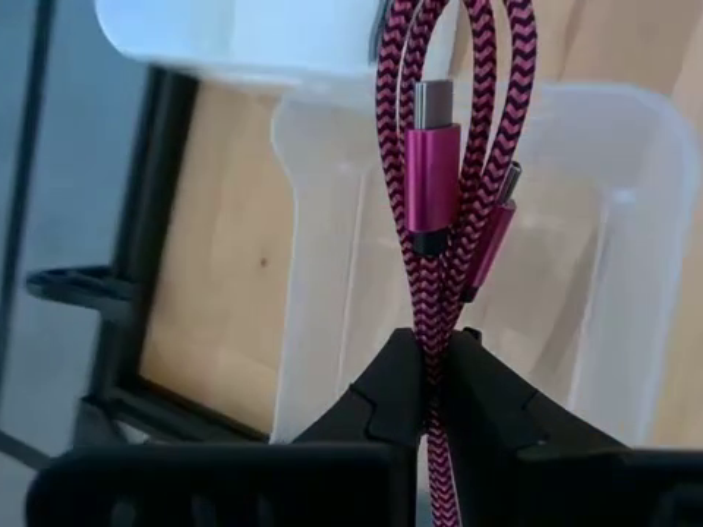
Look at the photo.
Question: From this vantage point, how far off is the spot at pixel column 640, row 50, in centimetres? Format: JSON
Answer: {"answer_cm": 20.0}

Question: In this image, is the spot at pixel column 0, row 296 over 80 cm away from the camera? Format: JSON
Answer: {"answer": true}

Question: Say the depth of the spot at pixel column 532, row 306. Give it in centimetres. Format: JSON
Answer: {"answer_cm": 22.3}

